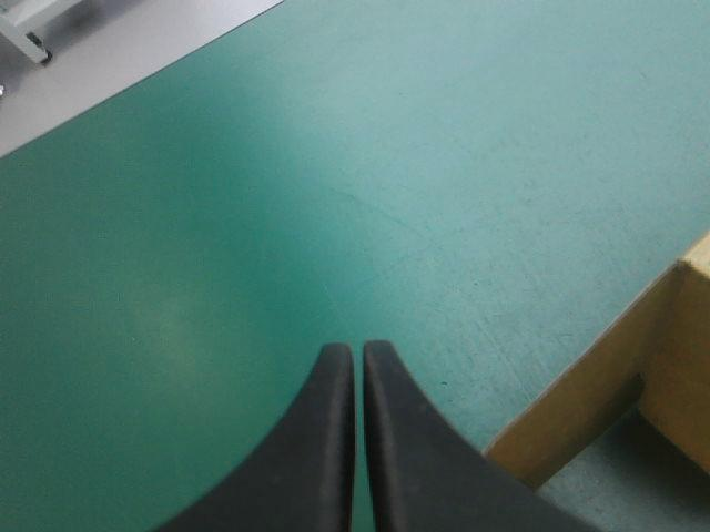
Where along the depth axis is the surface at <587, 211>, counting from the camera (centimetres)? Roughly 40.1 cm from the viewpoint.
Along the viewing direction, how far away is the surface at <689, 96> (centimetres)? Roughly 41.6 cm.
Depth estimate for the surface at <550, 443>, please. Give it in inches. Maybe 11.3 in.
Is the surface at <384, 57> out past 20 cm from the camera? Yes.
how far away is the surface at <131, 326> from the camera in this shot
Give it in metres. It's 0.448 m away.
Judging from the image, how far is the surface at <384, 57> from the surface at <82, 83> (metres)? That's roughly 1.142 m.
